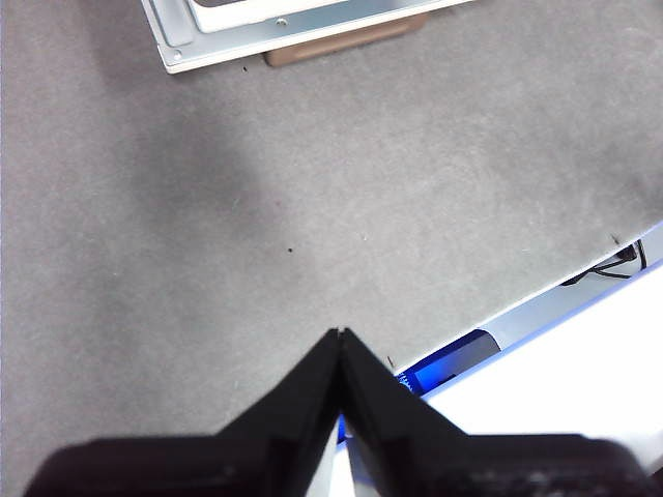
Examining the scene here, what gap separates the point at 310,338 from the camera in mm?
330

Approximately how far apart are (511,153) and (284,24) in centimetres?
20.6

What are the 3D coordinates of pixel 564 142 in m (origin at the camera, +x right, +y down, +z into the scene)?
(0.191, -0.091, 0.403)

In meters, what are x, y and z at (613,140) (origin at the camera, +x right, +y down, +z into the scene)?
(0.239, -0.095, 0.412)

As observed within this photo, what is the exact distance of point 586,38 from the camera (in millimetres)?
432

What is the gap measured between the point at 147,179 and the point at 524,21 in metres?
0.35

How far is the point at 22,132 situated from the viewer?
12.78 inches

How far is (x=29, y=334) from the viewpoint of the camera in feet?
0.98

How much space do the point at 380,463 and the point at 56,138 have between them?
343 mm

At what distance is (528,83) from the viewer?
1.344 ft

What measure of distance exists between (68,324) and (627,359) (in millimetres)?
409

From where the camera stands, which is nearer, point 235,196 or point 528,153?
point 235,196

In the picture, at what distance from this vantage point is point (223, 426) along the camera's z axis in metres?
0.31

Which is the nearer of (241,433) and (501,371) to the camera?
(241,433)

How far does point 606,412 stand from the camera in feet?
1.19

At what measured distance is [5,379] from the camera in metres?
0.29

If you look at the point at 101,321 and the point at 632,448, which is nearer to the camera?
the point at 101,321
